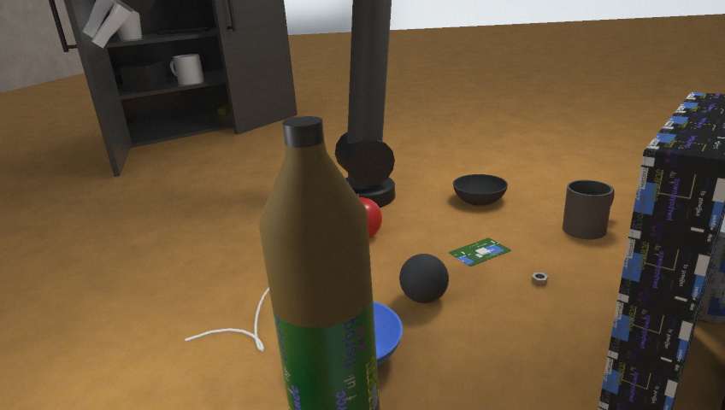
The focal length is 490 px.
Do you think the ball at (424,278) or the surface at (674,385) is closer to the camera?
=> The surface at (674,385).
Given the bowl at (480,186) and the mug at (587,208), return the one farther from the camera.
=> The bowl.
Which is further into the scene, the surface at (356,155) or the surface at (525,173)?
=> The surface at (525,173).
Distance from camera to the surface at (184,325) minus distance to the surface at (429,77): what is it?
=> Roughly -160.7 cm.
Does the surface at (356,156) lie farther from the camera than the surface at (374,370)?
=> Yes.
